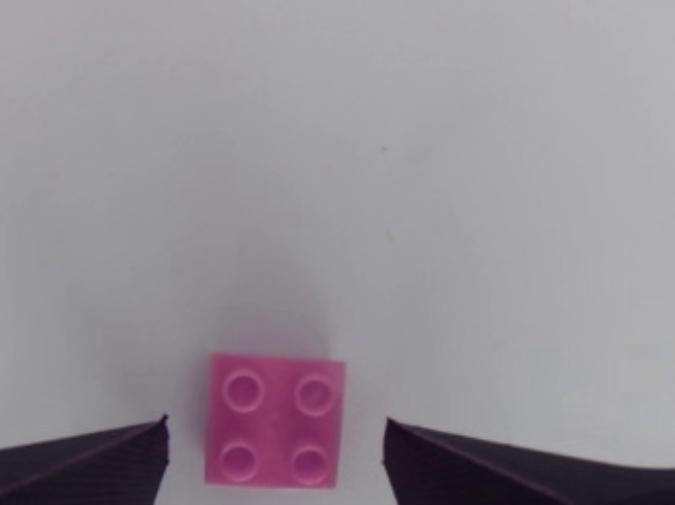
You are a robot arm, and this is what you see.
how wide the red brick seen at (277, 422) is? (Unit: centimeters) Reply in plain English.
A gripper closing on the red brick seen at (277, 422) needs an opening of about 3.0 centimeters.
